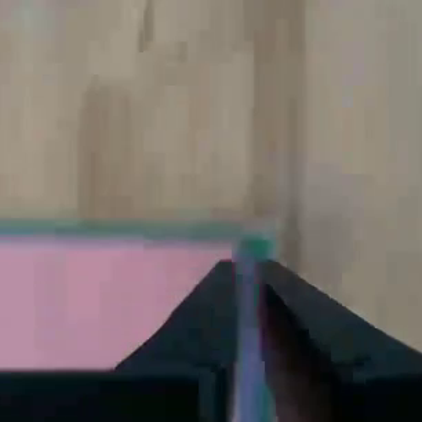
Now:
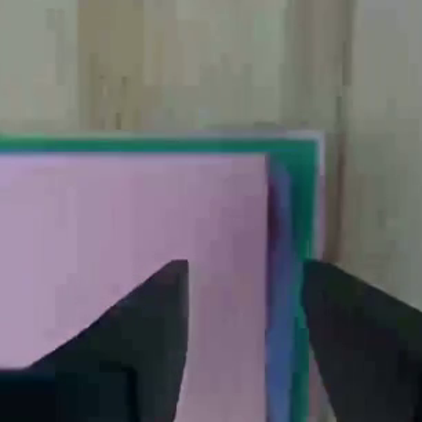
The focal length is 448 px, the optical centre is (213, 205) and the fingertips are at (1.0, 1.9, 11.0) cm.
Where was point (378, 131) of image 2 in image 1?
[323, 214]
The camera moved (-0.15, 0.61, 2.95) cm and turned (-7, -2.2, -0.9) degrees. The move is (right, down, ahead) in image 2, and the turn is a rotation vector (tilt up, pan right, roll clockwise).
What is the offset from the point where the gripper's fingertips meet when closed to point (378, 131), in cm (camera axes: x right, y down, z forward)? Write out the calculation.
Same point in image 1: (323, 214)
Lens distortion: small
Without the rotation = (323, 214) rotated by (7, 2.2, 0.9) degrees = (342, 161)
Shift in x = 342 − 378 = -36 px
Pixels from centre = 342 − 213 = 129 px
Depth = (focal length × move right − pixels from centre × move ahead) ÷ shift = (448 × (-0.15) − 129 × 2.95) ÷ (-36) = (-67.2 − 380.55) ÷ (-36) = -447.75 ÷ (-36) = 12.4 cm
Right of the camera = (x − centre x) × depth ÷ focal length = (378 − 213) × 12.4 ÷ 448 = 4.6 cm
Down from the camera = (y − centre y) × depth ÷ focal length = (131 − 205) × 12.4 ÷ 448 = -2.0 cm
Offset = (right, down, depth) − fingertips = (4.6, -2.0, 12.4) − (1.0, 1.9, 11.0) = (3.6, -3.9, 1.4) cm
Between the fingers? no
